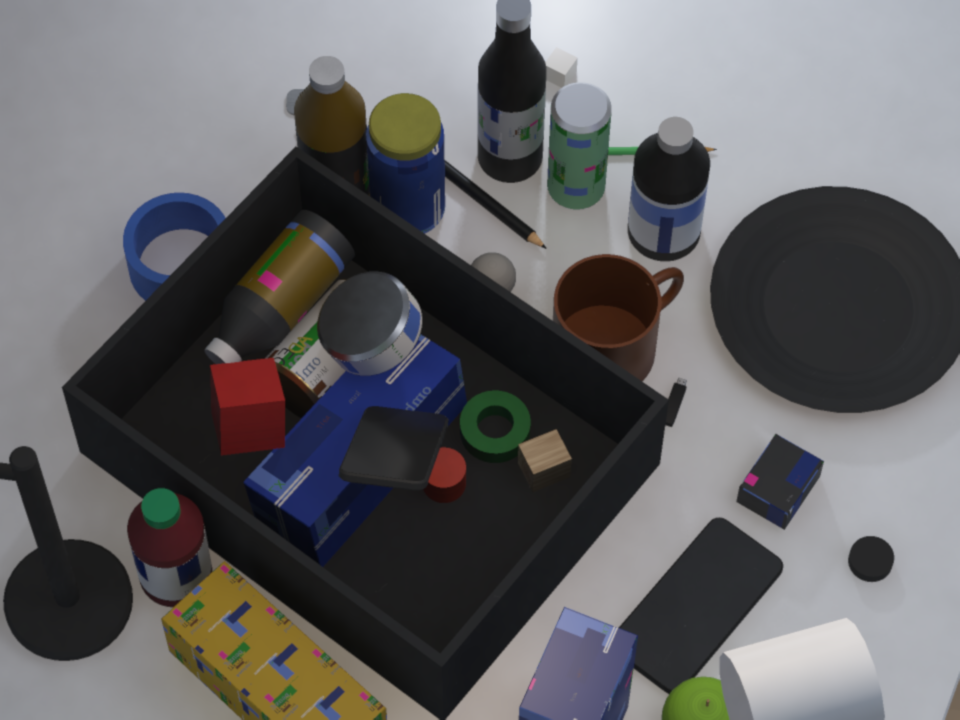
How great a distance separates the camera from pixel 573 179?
2.441 meters

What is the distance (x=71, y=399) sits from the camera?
227.4 cm

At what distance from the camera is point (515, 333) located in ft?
7.695

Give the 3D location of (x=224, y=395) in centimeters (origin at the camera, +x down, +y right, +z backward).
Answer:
(2.9, -20.9, -225.5)

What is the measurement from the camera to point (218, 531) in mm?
2276

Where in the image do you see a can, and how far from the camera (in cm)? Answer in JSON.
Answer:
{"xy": [369, 323], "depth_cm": 228.9}

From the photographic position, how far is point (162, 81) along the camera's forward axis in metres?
2.556

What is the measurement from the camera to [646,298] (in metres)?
2.388

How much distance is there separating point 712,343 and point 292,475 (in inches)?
15.95

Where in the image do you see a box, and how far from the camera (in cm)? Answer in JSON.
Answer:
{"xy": [322, 441], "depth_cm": 229.0}

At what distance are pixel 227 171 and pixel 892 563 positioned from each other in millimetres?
699

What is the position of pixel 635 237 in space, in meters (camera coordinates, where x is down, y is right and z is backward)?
(-0.109, 0.139, -2.455)

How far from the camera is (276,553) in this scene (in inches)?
87.22

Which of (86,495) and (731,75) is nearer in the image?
(86,495)

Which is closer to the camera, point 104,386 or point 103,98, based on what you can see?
point 104,386

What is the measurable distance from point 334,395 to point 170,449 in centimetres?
16.2

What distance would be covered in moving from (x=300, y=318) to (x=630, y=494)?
319mm

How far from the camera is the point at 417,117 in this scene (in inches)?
93.20

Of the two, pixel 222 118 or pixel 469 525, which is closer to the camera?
pixel 469 525
